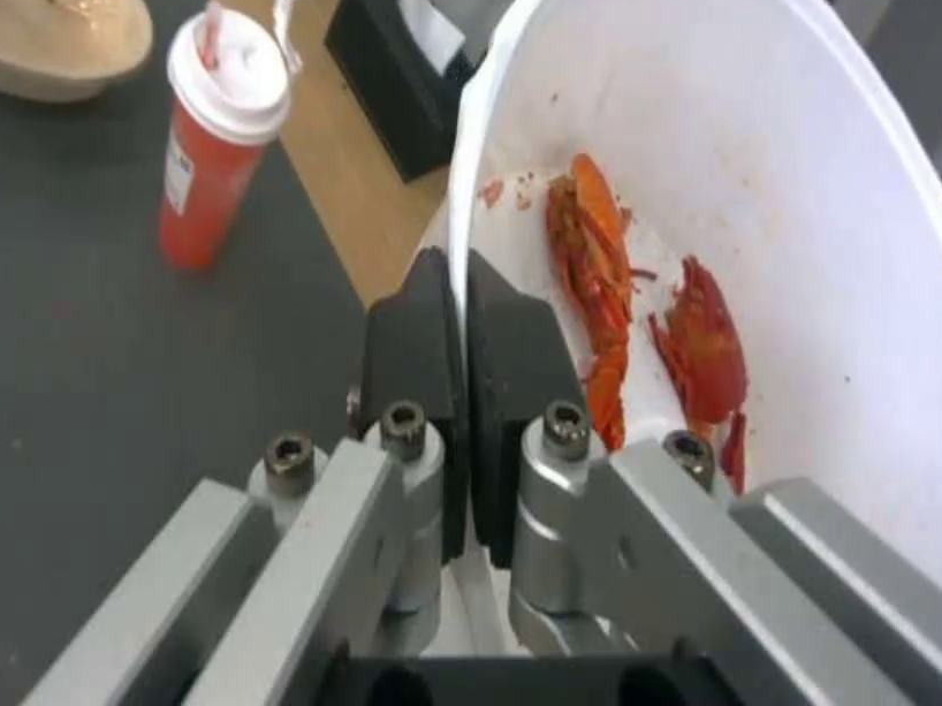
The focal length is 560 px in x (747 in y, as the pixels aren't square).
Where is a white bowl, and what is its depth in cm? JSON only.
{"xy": [20, 5], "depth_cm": 53.5}
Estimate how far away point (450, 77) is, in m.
0.743
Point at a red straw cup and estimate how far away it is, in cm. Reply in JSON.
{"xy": [230, 108], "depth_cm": 39.9}
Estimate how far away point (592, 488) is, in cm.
8.1
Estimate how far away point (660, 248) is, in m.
0.235
